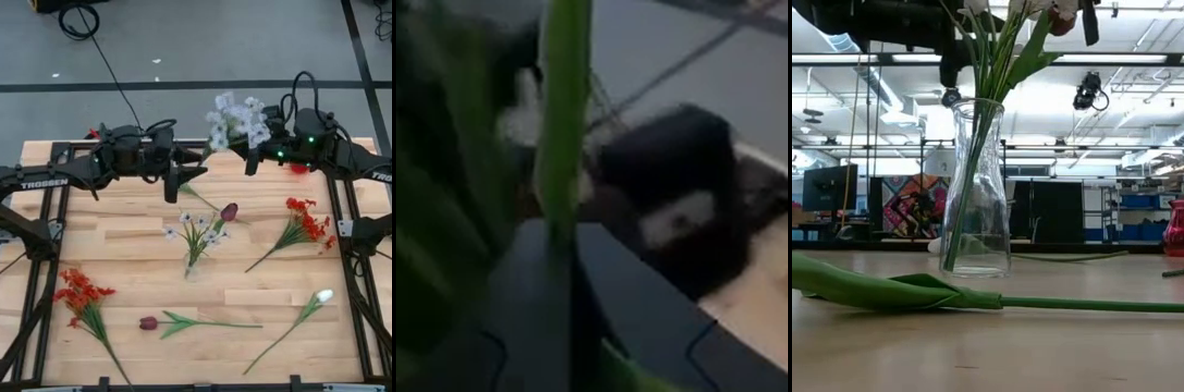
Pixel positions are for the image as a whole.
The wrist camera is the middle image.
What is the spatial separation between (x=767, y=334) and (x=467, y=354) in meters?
0.59

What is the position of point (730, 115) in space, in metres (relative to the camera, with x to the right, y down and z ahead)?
(0.463, -0.281, 2.751)

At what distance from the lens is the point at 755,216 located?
28.99 inches

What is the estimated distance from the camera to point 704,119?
23.4 centimetres

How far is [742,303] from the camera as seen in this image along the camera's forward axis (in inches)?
26.67

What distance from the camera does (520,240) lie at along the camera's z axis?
10.0cm

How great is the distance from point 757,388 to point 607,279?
2.5 cm

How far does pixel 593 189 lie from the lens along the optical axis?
9.06 inches

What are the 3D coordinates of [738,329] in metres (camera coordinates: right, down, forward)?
(0.113, 0.105, 0.657)

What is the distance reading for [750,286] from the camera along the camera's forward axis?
2.264ft

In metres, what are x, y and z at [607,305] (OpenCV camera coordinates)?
(0.001, 0.011, 0.082)

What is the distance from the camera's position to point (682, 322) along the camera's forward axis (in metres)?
0.08

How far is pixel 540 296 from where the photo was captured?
82mm

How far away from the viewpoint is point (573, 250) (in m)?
0.10
